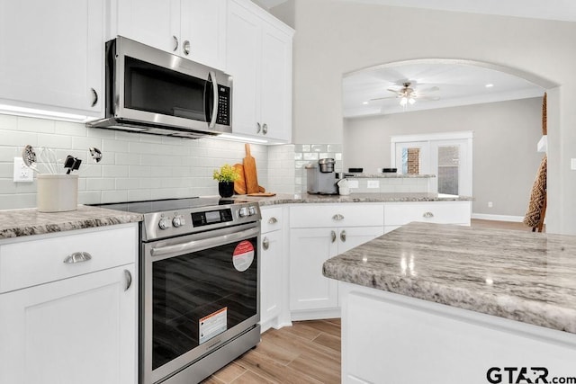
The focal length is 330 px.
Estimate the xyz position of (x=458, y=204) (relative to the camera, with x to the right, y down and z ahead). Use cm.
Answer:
(140, 10, 270)

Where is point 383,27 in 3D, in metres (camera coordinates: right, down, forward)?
(0.94, -1.62, 3.23)

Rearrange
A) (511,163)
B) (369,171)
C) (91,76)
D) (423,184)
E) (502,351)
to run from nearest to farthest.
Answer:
(502,351) → (91,76) → (423,184) → (511,163) → (369,171)

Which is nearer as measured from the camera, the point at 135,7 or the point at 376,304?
the point at 376,304

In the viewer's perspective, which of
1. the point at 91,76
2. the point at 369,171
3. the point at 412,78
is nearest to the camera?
the point at 91,76

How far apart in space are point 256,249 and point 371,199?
102cm

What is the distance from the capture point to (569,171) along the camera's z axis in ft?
11.4

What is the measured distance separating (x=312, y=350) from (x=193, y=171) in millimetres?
1504

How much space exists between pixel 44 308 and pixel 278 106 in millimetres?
2175

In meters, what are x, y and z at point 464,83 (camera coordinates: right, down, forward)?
(3.44, -2.12, 6.40)

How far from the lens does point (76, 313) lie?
125 cm

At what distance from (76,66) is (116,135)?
509 mm

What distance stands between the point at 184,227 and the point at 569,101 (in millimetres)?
4110

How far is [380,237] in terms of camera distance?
3.36 feet

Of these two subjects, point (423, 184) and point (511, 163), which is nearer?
point (423, 184)

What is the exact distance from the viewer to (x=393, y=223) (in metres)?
2.61

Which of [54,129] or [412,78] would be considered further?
[412,78]

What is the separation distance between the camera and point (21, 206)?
5.28 ft

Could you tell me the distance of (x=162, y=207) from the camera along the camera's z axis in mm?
1713

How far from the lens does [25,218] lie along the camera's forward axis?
4.20ft

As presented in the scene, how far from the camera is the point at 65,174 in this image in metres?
1.48

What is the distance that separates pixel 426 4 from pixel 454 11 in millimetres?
343

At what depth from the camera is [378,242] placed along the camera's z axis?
37.7 inches
